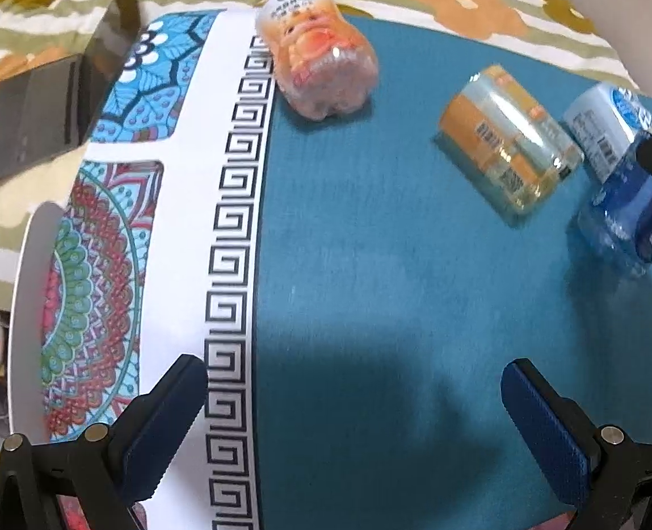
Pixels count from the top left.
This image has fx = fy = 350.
The image puts pixel x=601, y=471 at a depth of 1.9 inches.
As far as I can tell, pixel x=352, y=246 is 7.5 inches from the camera.
The estimated depth of pixel x=236, y=458 from the camera is 6.1 inches.
Of pixel x=478, y=89 and pixel x=182, y=386, the camera is farther from pixel x=478, y=89.
From where the picture was taken, pixel x=613, y=393 is about 6.9 inches away.
Pixel x=592, y=91 has a depth from the camera of 7.3 inches.
